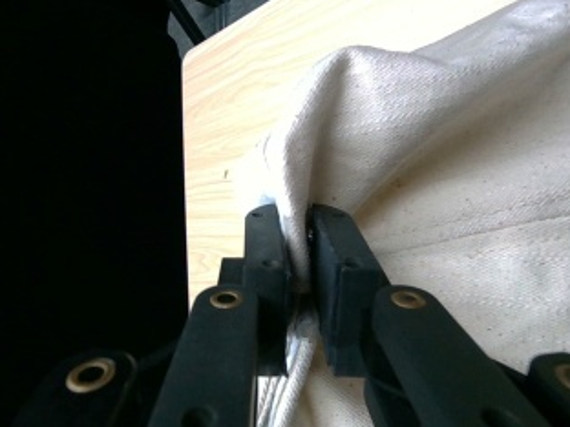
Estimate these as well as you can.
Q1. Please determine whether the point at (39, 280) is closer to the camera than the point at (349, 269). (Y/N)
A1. N.

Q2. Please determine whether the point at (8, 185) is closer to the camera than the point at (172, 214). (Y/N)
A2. Y.

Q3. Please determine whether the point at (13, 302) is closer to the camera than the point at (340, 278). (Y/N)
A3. N.

